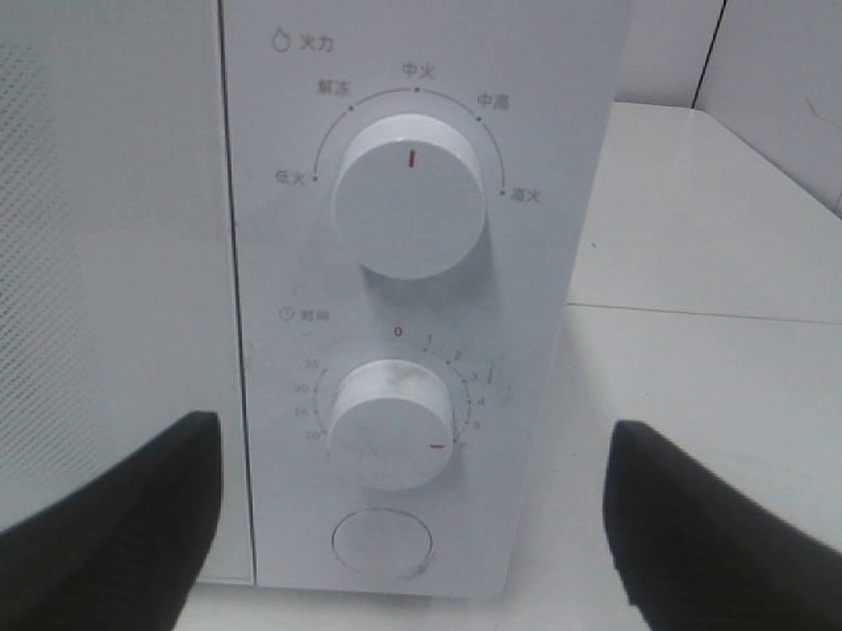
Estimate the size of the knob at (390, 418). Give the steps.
Real span ≈ 4.0 cm
Edge pixels: (390, 359), (390, 489)
Apparent span = 489 − 359 = 130 px
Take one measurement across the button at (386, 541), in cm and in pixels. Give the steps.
Real span ≈ 3.5 cm
Edge pixels: (333, 534), (430, 548)
Apparent span = √((430 − 333)² + (548 − 534)²) = 98 px
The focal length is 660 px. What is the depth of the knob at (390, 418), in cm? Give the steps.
Depth = focal length × real span / apparent span = 660 × 4.0 / 130 = 20.3 cm
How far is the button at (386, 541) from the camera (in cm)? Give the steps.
Depth = focal length × real span / apparent span = 660 × 3.5 / 98 = 23.6 cm
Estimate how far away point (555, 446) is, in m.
0.347
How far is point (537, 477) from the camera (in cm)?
32.7
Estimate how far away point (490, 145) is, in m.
0.164
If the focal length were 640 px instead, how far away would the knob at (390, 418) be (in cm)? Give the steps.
Depth = focal length × real span / apparent span = 640 × 4.0 / 130 = 19.7 cm
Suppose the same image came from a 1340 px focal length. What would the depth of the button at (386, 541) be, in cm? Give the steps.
Depth = focal length × real span / apparent span = 1340 × 3.5 / 98 = 47.9 cm
